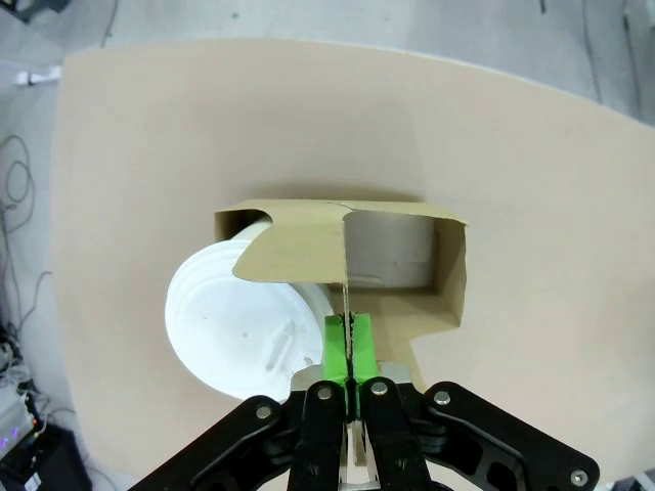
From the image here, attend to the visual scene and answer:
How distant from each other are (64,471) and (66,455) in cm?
9.1

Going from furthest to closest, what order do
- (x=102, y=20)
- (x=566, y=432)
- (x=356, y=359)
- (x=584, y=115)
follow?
(x=102, y=20) > (x=566, y=432) > (x=584, y=115) > (x=356, y=359)

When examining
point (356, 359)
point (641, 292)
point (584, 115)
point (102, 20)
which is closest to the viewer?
point (356, 359)

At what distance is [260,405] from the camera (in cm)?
10.3

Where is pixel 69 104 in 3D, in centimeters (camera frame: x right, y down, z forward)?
(-31.7, -18.0, 35.3)

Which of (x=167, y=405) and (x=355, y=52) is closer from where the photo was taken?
(x=355, y=52)

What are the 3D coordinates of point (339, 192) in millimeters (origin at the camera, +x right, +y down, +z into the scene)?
(12, -58, 366)

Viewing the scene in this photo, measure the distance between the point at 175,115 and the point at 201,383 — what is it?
1.018ft

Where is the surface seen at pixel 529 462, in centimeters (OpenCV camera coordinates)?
(5.1, 5.3, 7.3)

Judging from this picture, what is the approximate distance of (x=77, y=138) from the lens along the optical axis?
361 mm

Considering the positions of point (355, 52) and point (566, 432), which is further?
point (566, 432)

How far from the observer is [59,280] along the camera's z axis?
39.4 centimetres

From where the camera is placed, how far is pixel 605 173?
350 mm

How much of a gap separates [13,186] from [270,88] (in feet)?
5.46

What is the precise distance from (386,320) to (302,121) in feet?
0.68

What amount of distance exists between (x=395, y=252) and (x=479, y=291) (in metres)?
0.11

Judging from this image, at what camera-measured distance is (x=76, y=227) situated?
0.38 metres

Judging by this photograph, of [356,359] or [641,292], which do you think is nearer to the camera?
[356,359]

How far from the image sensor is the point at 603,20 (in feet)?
3.42

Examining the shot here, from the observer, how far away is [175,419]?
425mm

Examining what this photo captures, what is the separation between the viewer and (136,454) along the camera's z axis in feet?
1.45

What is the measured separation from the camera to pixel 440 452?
0.10 m

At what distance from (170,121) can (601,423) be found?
72.3 centimetres
